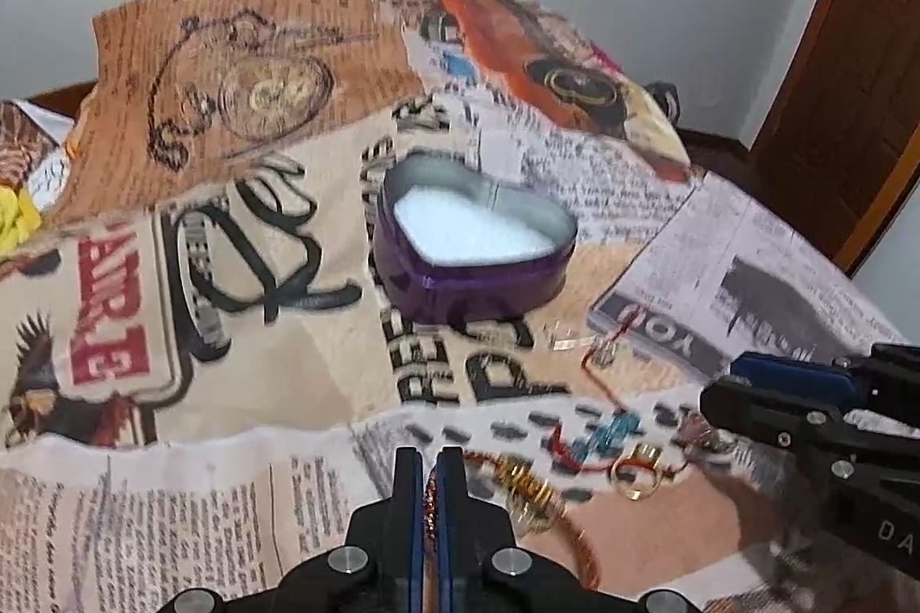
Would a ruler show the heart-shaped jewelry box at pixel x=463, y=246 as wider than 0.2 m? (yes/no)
No
